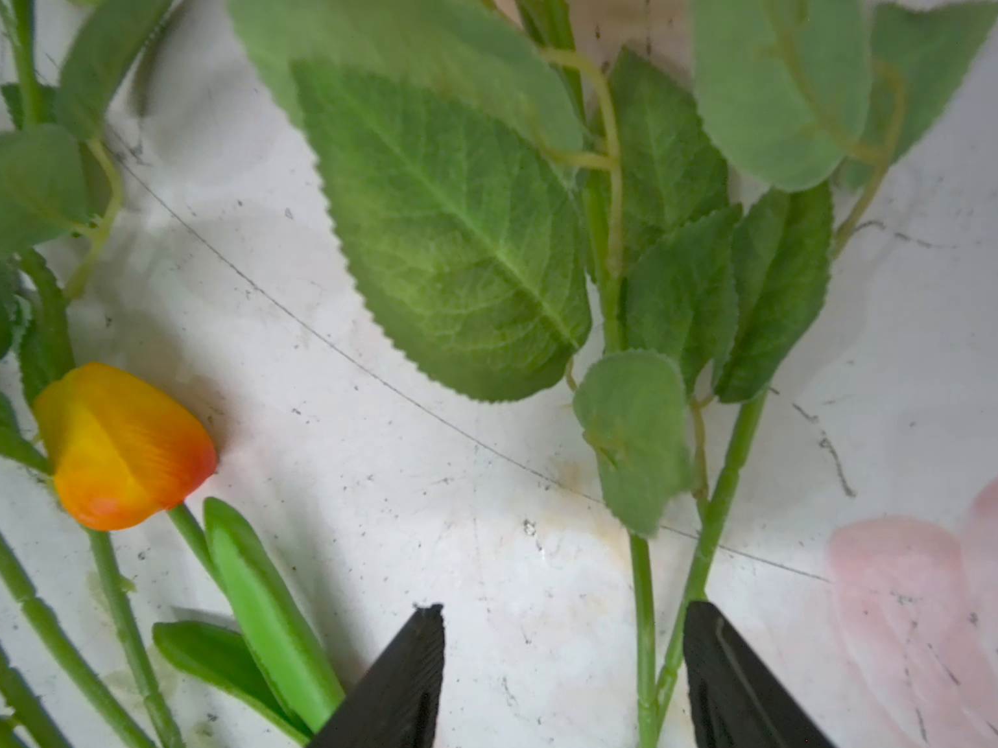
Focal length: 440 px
- Is the orange tulip less than 5.6 cm from where the fingers end?
- no
